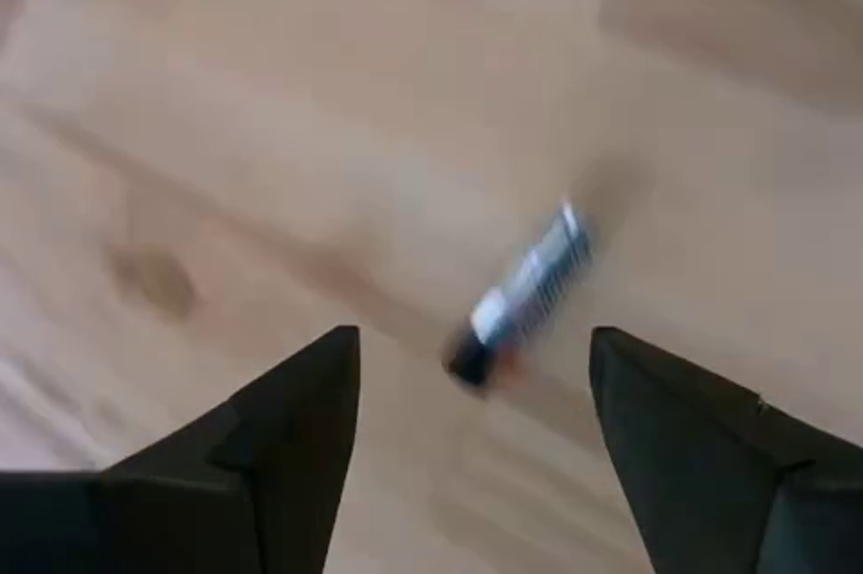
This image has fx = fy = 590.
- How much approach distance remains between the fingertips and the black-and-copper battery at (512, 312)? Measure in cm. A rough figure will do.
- 4 cm.
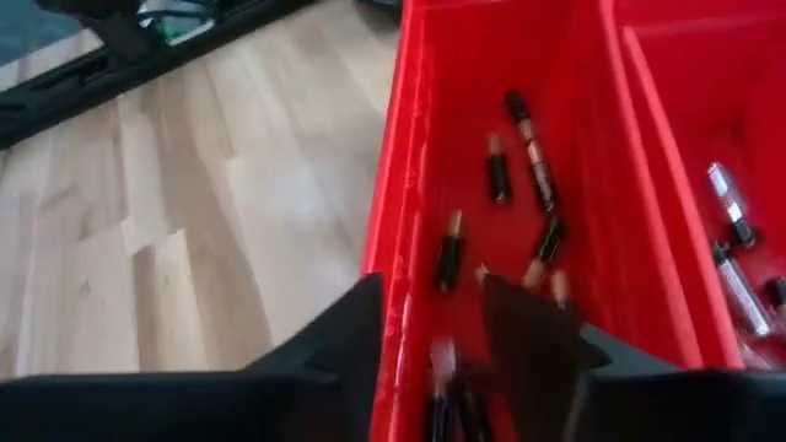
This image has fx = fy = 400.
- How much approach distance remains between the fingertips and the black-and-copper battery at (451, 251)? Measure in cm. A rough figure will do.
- 12 cm.
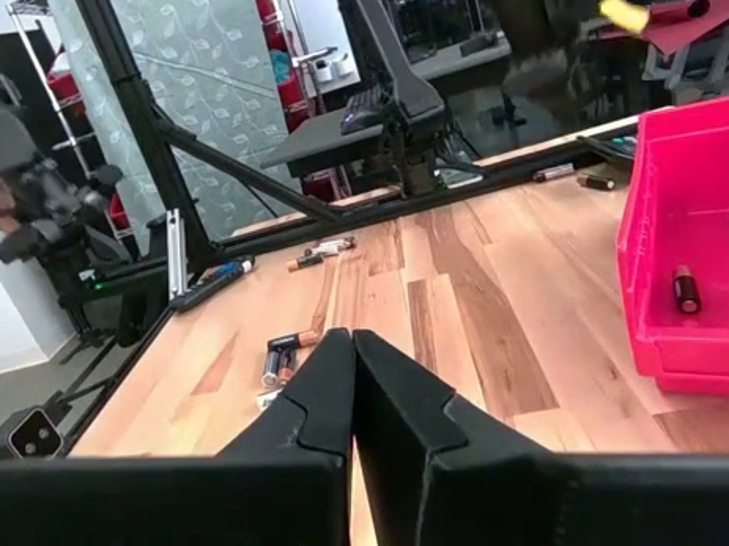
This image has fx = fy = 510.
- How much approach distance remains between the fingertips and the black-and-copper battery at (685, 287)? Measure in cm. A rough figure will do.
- 24 cm.
